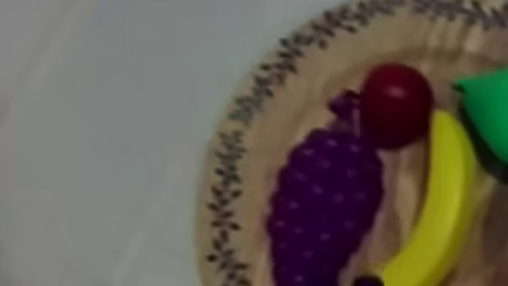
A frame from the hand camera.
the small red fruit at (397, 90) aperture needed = 1.9 in
